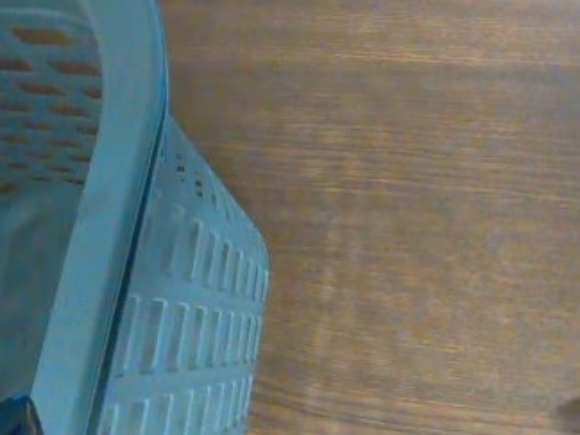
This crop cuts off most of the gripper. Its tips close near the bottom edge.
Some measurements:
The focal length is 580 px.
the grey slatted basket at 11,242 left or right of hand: left
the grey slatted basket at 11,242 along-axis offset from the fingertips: 33 centimeters
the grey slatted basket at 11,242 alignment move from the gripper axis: 25 centimeters left, 14 centimeters down
